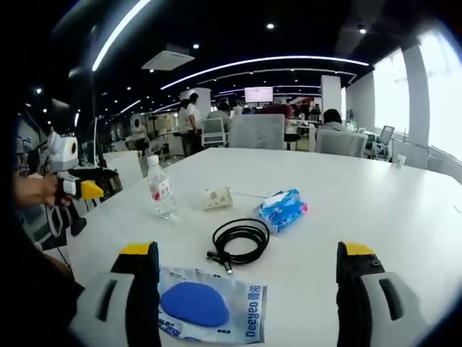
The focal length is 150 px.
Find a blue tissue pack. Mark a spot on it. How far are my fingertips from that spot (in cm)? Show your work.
Where the fingertips would meet: pixel (257, 238), depth ≈ 12.8 cm
Blue tissue pack: pixel (283, 210), depth ≈ 35.4 cm
Forward = object depth - fingertip depth = 35.4 - 12.8 = 22.6 cm
Right of the fingertips ≈ 8.2 cm
Down from the fingertips ≈ 2.5 cm
Distance = √(forward² + right² + down²) = √(22.6² + 8.2² + 2.5²) = 24.2 cm
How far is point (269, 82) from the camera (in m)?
5.432
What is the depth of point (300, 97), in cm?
524.6
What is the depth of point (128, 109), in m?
4.324
